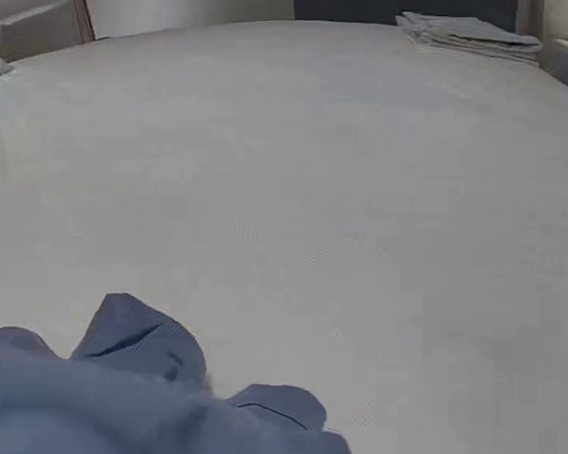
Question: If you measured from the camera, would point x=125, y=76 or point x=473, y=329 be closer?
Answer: Point x=473, y=329, by the look of it.

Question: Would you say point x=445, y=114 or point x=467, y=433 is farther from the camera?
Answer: The more distant is point x=445, y=114.

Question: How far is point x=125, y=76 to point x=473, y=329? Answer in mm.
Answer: Around 650 mm, point to point.

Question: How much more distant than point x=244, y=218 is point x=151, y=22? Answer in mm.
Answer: Looks like 2280 mm.

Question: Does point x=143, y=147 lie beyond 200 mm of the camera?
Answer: yes

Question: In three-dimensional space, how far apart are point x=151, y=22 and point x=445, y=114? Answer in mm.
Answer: ~2646 mm

